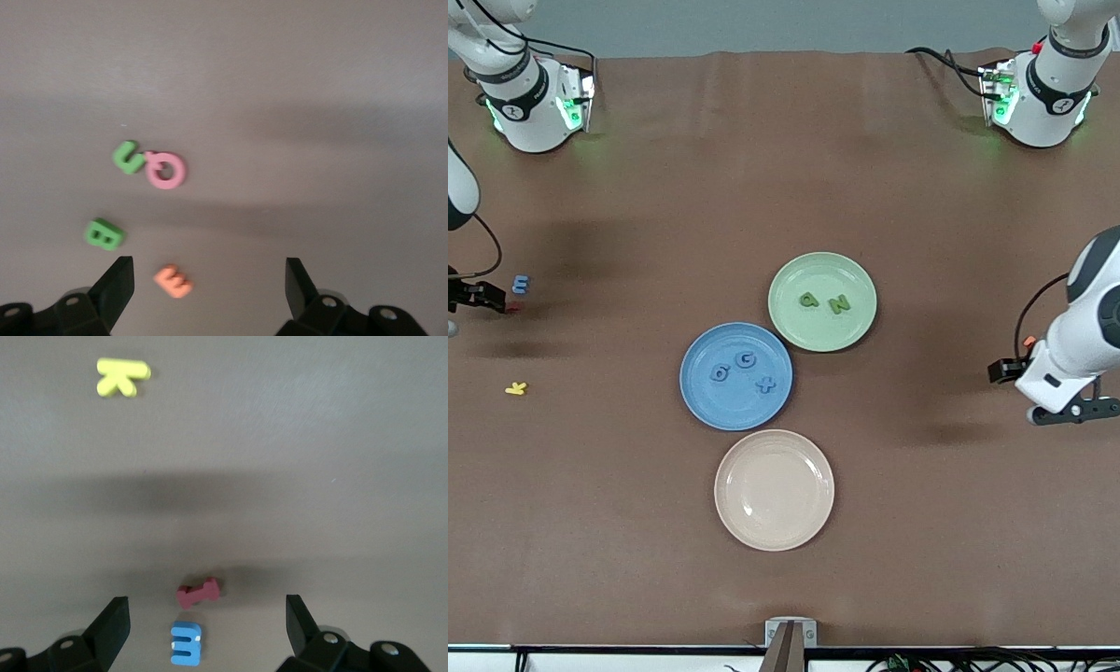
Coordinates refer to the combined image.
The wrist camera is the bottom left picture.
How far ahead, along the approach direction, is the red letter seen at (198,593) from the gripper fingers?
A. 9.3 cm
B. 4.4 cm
B
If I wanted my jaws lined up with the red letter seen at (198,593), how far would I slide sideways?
Left by 1.0 cm.
